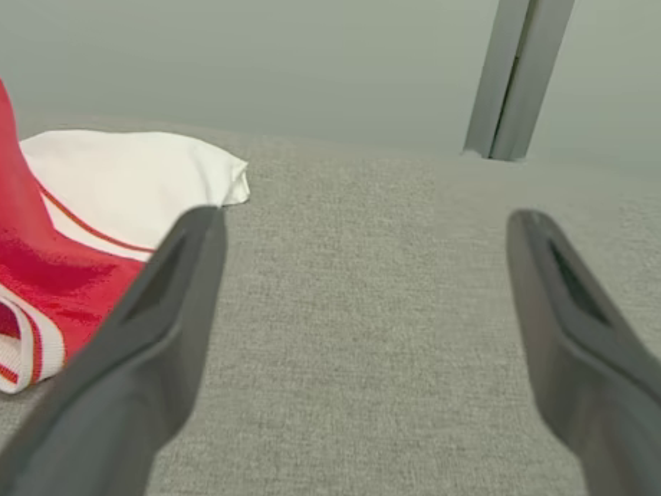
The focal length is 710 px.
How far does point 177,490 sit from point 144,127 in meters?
0.287

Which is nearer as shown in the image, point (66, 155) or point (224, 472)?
point (224, 472)

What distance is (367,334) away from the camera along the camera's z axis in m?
0.301

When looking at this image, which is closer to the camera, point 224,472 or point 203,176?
point 224,472

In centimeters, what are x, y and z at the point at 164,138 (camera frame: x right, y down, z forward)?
(-8.7, -5.7, 36.7)

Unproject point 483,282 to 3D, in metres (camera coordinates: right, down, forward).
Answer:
(0.074, 0.017, 0.342)

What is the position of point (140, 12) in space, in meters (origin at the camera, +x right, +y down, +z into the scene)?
(-0.195, -0.242, 0.707)

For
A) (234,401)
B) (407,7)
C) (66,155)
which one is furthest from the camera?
(407,7)

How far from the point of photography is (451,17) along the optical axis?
0.713 metres

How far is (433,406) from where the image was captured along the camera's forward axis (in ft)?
0.896

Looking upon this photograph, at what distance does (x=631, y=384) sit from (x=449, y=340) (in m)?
0.231

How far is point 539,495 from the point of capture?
0.246 metres

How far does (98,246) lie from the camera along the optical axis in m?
0.318

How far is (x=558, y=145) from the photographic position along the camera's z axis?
0.795 m

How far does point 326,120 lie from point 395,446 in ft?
1.840

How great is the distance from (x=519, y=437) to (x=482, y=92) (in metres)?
0.561

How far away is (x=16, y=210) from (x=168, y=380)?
22.1cm

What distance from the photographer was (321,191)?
0.400 meters

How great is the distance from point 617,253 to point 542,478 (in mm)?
175

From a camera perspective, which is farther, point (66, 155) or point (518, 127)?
point (518, 127)

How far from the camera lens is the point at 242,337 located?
291 mm

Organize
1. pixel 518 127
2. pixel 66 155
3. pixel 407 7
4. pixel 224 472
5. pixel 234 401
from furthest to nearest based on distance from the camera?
pixel 518 127
pixel 407 7
pixel 66 155
pixel 234 401
pixel 224 472

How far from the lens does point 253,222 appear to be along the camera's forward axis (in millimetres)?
361
